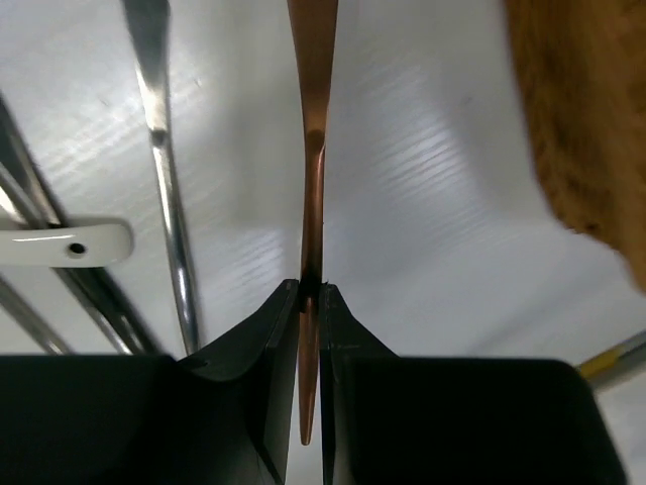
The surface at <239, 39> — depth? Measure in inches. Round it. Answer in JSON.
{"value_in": 5}
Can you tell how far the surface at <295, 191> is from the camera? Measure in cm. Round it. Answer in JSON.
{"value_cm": 17}
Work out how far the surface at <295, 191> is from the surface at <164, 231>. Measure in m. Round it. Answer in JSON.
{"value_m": 0.06}
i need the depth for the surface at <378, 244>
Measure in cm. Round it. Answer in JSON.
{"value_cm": 19}
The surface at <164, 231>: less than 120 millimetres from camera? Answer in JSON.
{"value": false}
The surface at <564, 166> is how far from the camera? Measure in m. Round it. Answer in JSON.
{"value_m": 0.16}
